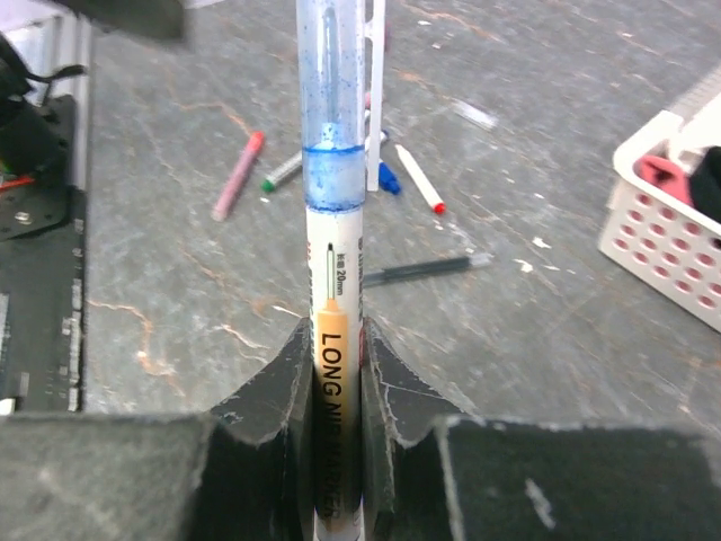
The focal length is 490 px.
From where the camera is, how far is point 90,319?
374 mm

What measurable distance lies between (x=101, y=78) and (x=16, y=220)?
0.223m

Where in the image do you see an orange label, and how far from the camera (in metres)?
[337, 339], 0.101 metres

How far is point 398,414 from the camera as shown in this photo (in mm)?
78

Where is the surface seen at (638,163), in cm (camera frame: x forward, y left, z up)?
(29.4, -16.5, 6.3)

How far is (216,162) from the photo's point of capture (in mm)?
455

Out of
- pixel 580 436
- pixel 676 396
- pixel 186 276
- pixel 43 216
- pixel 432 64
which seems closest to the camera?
pixel 580 436

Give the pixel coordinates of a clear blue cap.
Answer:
(331, 102)

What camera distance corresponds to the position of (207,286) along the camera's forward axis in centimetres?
37.8

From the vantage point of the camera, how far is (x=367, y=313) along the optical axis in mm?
349

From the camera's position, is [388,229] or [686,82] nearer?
[388,229]

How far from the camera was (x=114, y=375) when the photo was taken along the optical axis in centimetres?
34.5

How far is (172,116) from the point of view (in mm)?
502

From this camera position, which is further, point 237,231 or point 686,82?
point 686,82

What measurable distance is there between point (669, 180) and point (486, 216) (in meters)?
0.129

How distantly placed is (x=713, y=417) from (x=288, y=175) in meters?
0.349

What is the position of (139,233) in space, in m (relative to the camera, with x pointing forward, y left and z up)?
(0.418, 0.193, 0.032)

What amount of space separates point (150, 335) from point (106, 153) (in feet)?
0.752

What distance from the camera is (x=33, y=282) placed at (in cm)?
39.8
